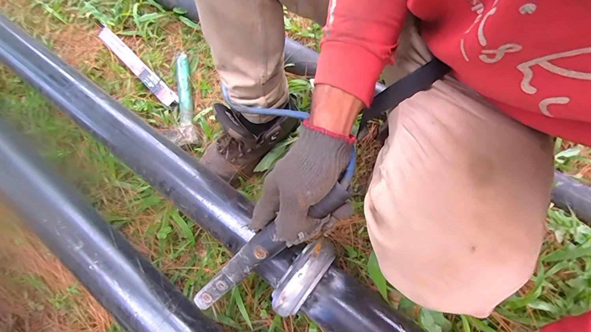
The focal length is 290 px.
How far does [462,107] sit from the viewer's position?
0.312 meters

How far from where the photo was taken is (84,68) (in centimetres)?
75.0

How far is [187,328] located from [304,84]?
55.7 cm

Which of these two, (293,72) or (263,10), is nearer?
(263,10)

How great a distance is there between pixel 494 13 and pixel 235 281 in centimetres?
38.9

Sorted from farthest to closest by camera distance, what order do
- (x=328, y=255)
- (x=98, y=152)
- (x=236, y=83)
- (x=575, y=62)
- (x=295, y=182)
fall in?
(x=98, y=152) > (x=236, y=83) > (x=328, y=255) > (x=295, y=182) > (x=575, y=62)

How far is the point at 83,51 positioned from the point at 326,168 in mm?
892

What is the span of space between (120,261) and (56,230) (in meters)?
0.119

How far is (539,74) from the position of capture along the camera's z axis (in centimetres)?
21.4

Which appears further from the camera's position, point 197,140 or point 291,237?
point 197,140

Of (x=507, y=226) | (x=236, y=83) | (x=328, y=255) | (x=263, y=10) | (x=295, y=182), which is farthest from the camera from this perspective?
(x=236, y=83)

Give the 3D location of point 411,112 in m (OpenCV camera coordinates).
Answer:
(0.135, -0.062, 0.342)

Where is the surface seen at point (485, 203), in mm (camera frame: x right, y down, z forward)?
(148, 29, 229)

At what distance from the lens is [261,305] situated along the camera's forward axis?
568 millimetres

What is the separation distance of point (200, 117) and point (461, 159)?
0.601 meters

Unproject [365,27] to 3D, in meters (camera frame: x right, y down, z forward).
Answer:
(0.074, -0.147, 0.312)

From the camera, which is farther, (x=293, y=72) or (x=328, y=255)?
(x=293, y=72)

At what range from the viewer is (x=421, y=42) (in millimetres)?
376

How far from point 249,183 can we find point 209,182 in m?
0.172

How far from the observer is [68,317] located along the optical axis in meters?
0.596

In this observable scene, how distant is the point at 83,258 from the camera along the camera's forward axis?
0.458m

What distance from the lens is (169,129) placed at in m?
0.721

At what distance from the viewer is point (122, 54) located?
81.3 cm
